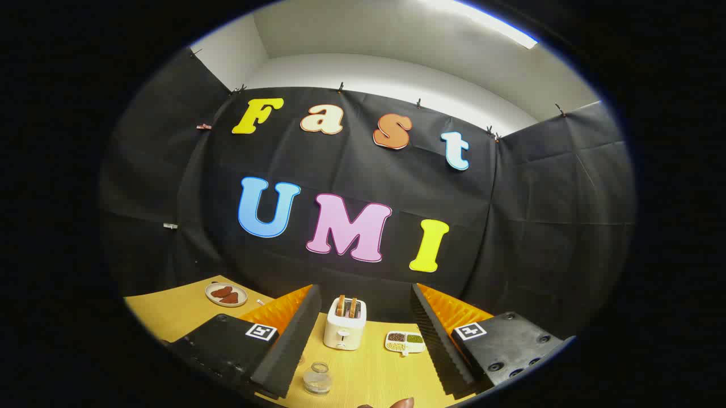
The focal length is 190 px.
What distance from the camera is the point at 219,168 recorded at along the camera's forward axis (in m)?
0.78

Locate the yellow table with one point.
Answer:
[374, 368]

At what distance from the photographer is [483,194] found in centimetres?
86.1

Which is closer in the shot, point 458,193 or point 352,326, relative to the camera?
point 352,326

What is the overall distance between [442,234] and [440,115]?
0.79 m

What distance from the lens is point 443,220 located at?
0.83 m

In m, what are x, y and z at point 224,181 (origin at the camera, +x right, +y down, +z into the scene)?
(-0.777, -0.185, 0.776)

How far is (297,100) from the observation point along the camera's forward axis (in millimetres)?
844

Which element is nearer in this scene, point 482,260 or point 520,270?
point 520,270

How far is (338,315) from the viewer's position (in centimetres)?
48.7

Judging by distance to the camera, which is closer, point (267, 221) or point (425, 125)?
point (267, 221)

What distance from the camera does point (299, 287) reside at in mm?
758

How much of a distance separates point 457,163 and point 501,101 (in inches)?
42.51

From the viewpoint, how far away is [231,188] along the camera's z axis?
776mm

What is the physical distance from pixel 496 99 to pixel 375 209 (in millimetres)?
1547

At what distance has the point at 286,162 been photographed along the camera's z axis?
0.81 metres

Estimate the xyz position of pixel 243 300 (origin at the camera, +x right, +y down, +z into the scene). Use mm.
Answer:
(-532, 437, 570)

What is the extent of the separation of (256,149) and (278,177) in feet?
0.80
